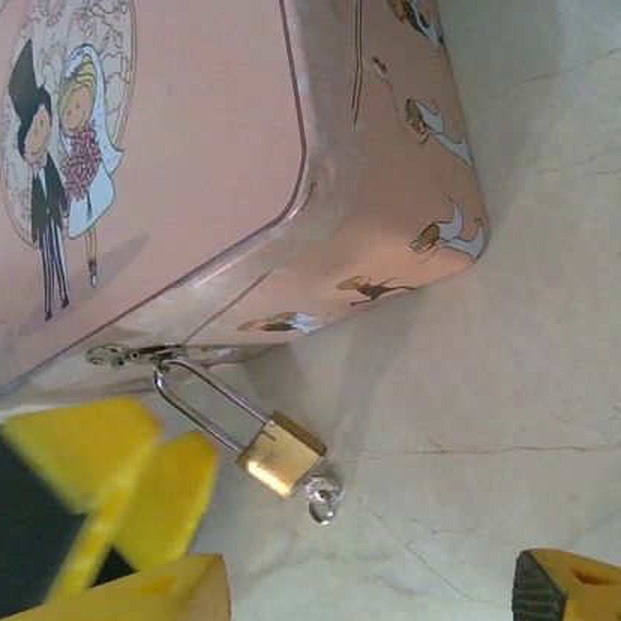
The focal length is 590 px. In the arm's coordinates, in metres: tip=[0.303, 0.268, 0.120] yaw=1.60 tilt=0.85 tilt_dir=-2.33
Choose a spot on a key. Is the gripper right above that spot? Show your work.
Key: pixel (323, 498)
Going straight down, the gripper lands at: (596, 507)
Gap right in the image ~ -0.112 m
Gap up in the image ~ -0.005 m
Image right, in the arm's axes = (cos(yaw), sin(yaw)) = (cos(1.60), sin(1.60)) = (-0.029, 1.000)
Image up, in the arm's axes = (-sin(yaw), cos(yaw)) = (-1.000, -0.029)
Move = gap right * image right + gap up * image up = -0.112 * (-0.029, 1.000) + (-0.005) * (-1.000, -0.029) = (0.008, -0.112) m
Target = tip + move = (0.303, 0.268) + (0.008, -0.112) = (0.311, 0.156) m
Distance to move = sqrt(0.008**2 + (-0.112)**2) = 0.112 m
Lined up (within 0.02 m)? 0.112 >= 0.02, so no
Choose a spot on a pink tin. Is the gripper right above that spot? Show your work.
Pink tin: pixel (174, 180)
Going straight down, the gripper lands at: (596, 507)
Gap right in the image ~ -0.088 m
Gap up in the image ~ 0.098 m
Image right, in the arm's axes = (cos(yaw), sin(yaw)) = (cos(1.60), sin(1.60)) = (-0.029, 1.000)
Image up, in the arm's axes = (-sin(yaw), cos(yaw)) = (-1.000, -0.029)
Move = gap right * image right + gap up * image up = -0.088 * (-0.029, 1.000) + 0.098 * (-1.000, -0.029) = (-0.095, -0.091) m
Target = tip + move = (0.303, 0.268) + (-0.095, -0.091) = (0.208, 0.177) m
Distance to move = sqrt((-0.095)**2 + (-0.091)**2) = 0.132 m
Lined up (within 0.02 m)? 0.132 >= 0.02, so no
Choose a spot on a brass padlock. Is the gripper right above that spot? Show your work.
Brass padlock: pixel (279, 453)
Going straight down, the gripper lands at: (596, 507)
Gap right in the image ~ -0.113 m
Gap up in the image ~ 0.014 m
Image right, in the arm's axes = (cos(yaw), sin(yaw)) = (cos(1.60), sin(1.60)) = (-0.029, 1.000)
Image up, in the arm's axes = (-sin(yaw), cos(yaw)) = (-1.000, -0.029)
Move = gap right * image right + gap up * image up = -0.113 * (-0.029, 1.000) + 0.014 * (-1.000, -0.029) = (-0.011, -0.113) m
Target = tip + move = (0.303, 0.268) + (-0.011, -0.113) = (0.292, 0.155) m
Distance to move = sqrt((-0.011)**2 + (-0.113)**2) = 0.114 m
Lined up (within 0.02 m)? 0.114 >= 0.02, so no
